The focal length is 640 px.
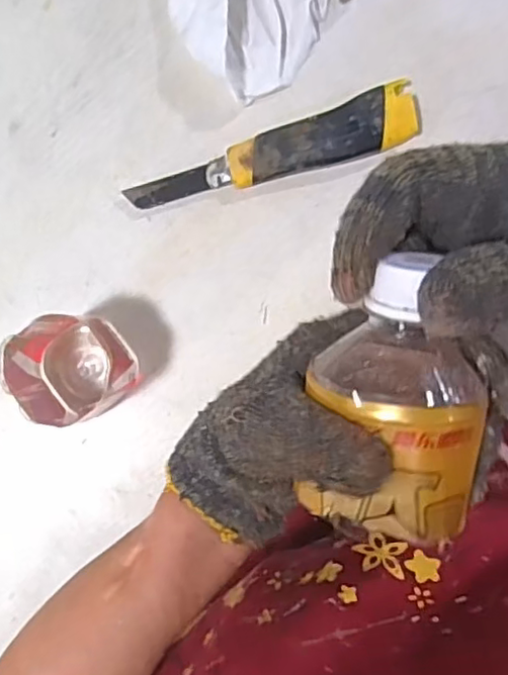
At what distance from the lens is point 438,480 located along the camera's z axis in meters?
0.226

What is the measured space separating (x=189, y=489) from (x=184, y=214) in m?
0.239

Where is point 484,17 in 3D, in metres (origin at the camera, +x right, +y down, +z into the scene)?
(0.149, -0.211, 0.471)

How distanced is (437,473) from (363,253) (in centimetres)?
8.0

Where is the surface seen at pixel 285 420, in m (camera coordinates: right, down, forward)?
(0.011, 0.031, 0.236)

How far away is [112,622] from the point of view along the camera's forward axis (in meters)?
0.288

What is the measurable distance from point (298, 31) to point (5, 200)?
0.775 feet

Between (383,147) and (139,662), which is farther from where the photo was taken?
(383,147)

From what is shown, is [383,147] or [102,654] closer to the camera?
[102,654]

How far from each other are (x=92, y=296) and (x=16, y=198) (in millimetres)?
92

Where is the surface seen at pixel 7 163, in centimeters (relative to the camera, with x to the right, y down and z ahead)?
(-18.3, -12.8, 46.4)

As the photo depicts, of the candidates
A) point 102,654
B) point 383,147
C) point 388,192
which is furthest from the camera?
point 383,147

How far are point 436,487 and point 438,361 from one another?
0.049 m

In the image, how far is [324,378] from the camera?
9.43 inches

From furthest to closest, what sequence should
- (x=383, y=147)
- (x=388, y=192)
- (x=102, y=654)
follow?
(x=383, y=147) > (x=102, y=654) > (x=388, y=192)

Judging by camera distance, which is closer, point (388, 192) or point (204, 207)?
point (388, 192)

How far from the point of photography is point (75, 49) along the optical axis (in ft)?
1.540

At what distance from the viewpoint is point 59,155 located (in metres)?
0.466

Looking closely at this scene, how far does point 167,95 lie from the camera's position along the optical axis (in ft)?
1.540

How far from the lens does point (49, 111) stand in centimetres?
46.8

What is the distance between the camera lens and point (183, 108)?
46.9cm

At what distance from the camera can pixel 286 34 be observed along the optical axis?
464 millimetres

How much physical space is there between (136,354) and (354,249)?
0.868 feet
